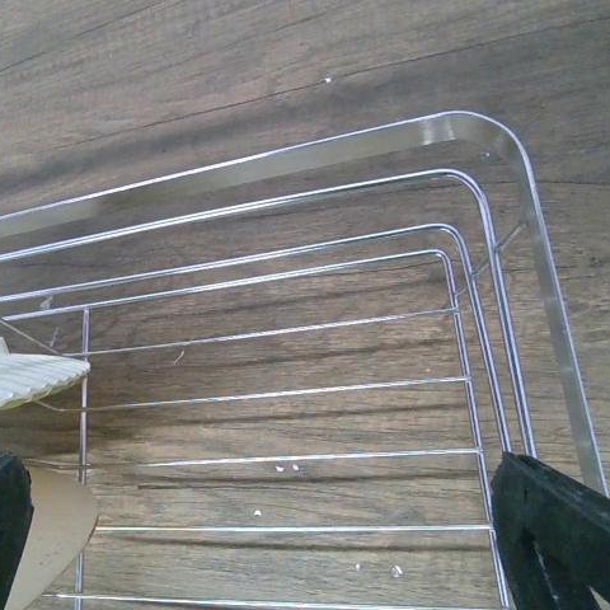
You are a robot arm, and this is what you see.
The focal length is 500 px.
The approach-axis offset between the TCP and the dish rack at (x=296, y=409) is 5.4in.
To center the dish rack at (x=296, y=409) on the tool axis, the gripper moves 0.8in to the right and 3.4in down.
